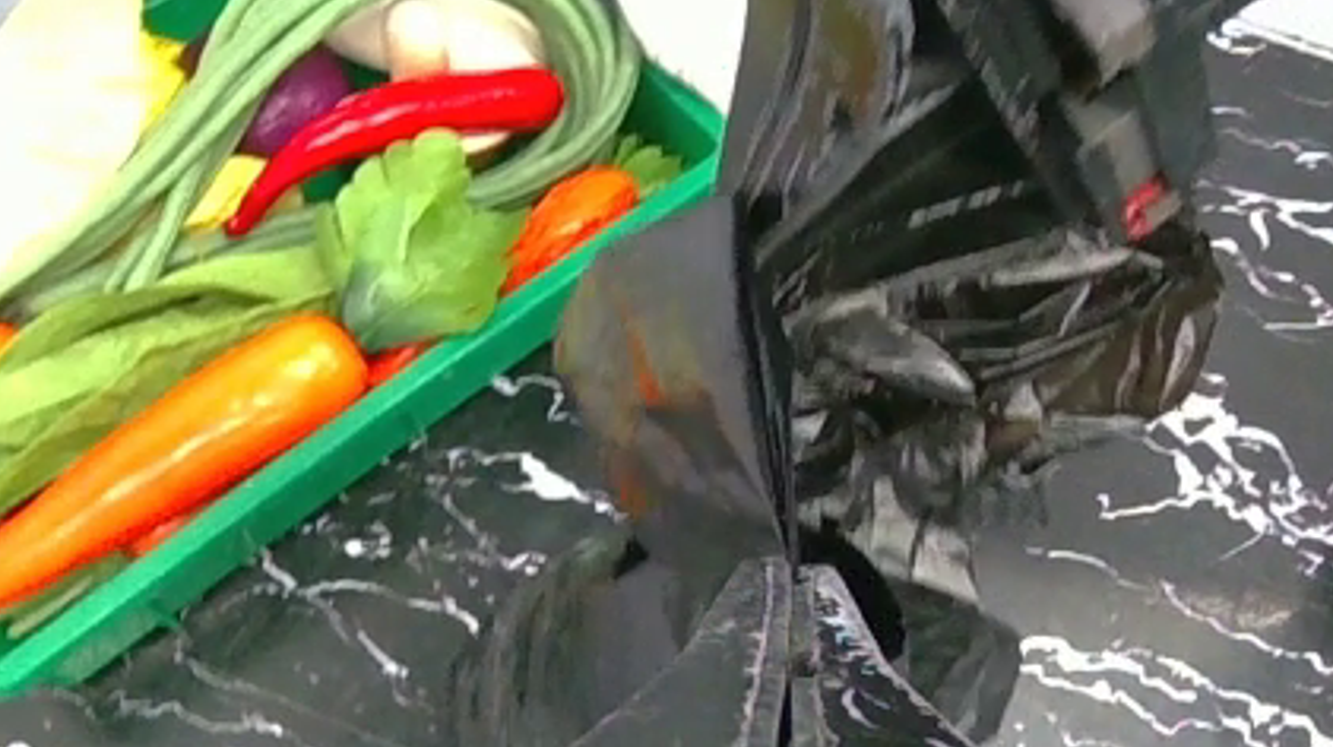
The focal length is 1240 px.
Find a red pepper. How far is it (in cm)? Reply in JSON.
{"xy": [486, 99], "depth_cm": 55.0}
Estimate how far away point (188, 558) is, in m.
0.46
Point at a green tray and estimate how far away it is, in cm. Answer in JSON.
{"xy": [147, 596], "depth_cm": 45.4}
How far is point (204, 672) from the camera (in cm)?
49.8
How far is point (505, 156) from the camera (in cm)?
57.6
